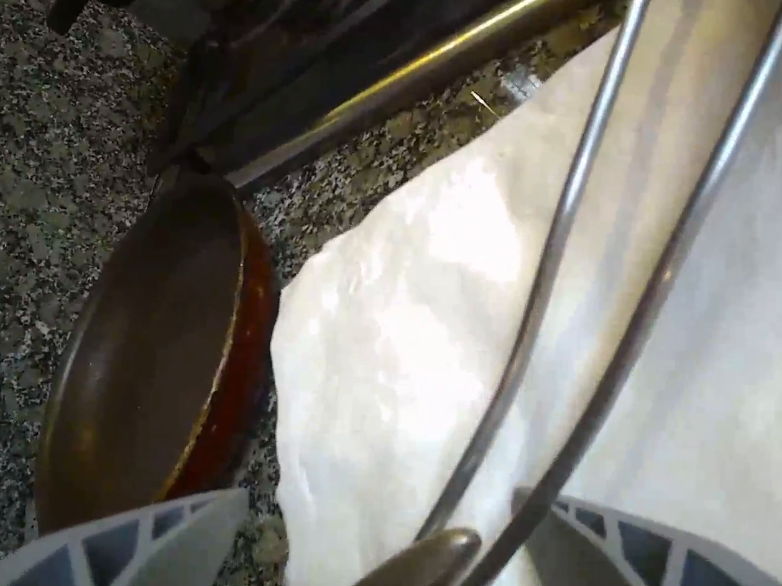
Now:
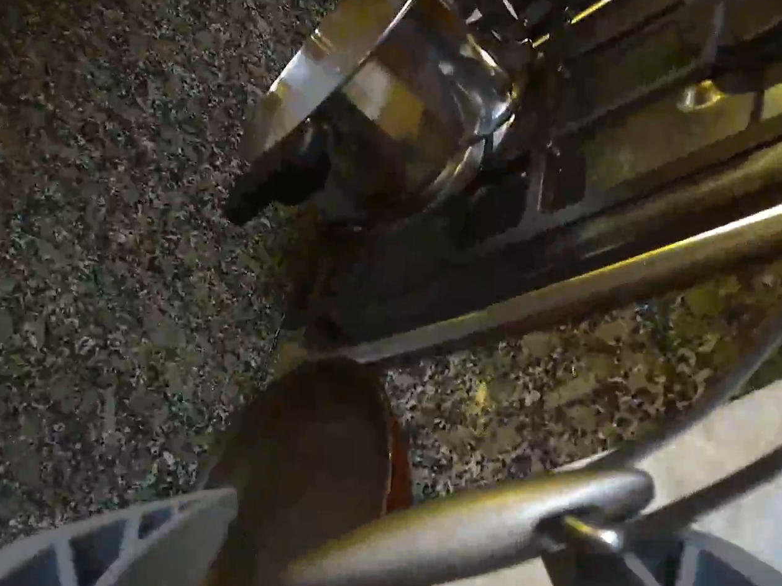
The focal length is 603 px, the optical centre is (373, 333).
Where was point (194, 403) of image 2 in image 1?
[64, 268]
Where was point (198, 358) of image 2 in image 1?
[64, 220]
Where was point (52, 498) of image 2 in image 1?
out of view
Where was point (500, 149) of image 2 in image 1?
out of view
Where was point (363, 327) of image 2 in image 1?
[227, 154]
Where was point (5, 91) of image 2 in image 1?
out of view
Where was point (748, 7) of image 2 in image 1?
out of view
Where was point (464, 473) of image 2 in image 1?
hidden
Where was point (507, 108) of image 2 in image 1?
out of view
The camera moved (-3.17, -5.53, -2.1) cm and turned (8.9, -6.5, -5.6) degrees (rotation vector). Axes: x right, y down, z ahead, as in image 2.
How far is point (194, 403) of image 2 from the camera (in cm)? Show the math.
Match in image 1: (64, 268)
Lens distortion: too large to triangulate
Depth ~ 48.4 cm
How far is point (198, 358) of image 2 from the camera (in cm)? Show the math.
Match in image 1: (64, 220)
Lens distortion: too large to triangulate
Depth ~ 49.6 cm
